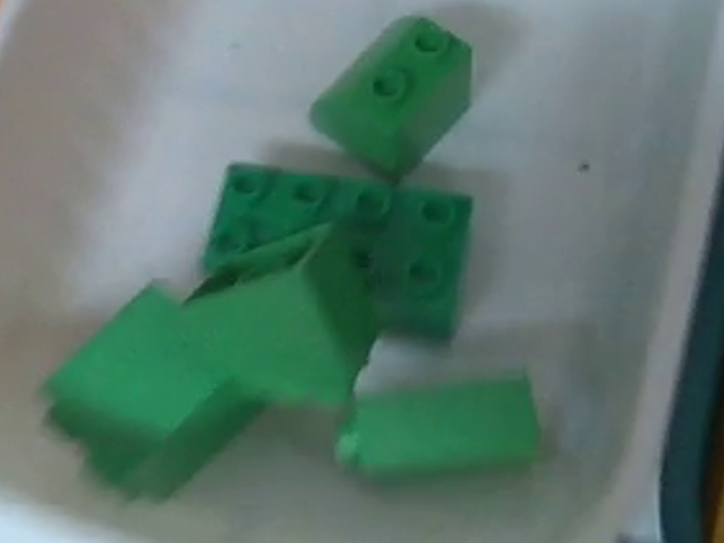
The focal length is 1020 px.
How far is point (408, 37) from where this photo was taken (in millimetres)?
261

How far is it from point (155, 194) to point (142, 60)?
0.131 ft

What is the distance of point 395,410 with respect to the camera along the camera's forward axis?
0.743 feet

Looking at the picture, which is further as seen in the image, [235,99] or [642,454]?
[235,99]

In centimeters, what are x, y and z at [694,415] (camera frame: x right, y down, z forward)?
(5.7, 2.5, 18.4)

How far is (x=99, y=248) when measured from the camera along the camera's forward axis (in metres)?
0.276

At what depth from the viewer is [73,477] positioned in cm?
23.7

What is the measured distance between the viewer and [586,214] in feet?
0.882

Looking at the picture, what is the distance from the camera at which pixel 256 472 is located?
251 mm

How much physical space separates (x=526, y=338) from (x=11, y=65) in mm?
142

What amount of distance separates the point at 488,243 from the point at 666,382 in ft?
0.292

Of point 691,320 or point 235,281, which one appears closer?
point 691,320

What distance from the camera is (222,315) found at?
22.3 centimetres

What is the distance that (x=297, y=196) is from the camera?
0.255 metres

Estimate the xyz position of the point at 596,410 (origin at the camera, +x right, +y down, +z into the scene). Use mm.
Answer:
(54, 32, 245)

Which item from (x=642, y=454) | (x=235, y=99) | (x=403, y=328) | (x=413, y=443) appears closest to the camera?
(x=642, y=454)

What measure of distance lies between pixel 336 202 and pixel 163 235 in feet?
0.179

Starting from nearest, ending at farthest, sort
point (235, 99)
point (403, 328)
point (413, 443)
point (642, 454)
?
point (642, 454)
point (413, 443)
point (403, 328)
point (235, 99)

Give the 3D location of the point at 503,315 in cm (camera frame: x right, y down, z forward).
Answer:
(3.5, 1.1, 26.2)

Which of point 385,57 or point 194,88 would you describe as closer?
point 385,57

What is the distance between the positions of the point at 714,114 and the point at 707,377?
53mm

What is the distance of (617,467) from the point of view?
0.600ft

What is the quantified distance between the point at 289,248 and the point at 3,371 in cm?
7.8
